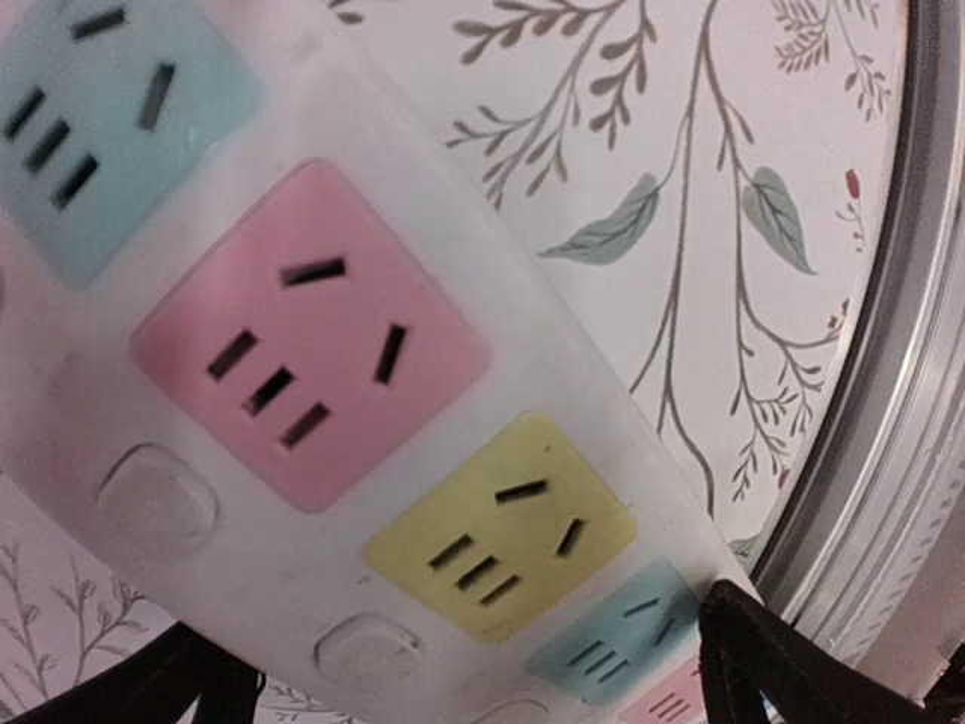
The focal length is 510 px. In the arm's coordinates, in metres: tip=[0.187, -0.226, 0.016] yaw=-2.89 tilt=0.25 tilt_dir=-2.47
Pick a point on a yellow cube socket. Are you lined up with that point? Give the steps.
Yellow cube socket: at (523, 521)
Where the gripper would land: (479, 620)
Gap right in the picture ≈ 0.004 m
Gap up in the picture ≈ 0.032 m
Picture right, in the arm's axes = (cos(yaw), sin(yaw)) = (cos(-2.89), sin(-2.89)) = (-0.969, -0.249)
Picture up, in the arm's axes = (-sin(yaw), cos(yaw)) = (0.249, -0.969)
Move = gap right × picture right + gap up × picture up = 0.004 × (-0.969, -0.249) + 0.032 × (0.249, -0.969) = (0.004, -0.032) m
Target = tip + move = (0.187, -0.226) + (0.004, -0.032) = (0.191, -0.258) m
Distance to move = √(0.004² + (-0.032)²) = 0.032 m
Lined up (within 0.02 m)? 0.032 ≥ 0.02, so no
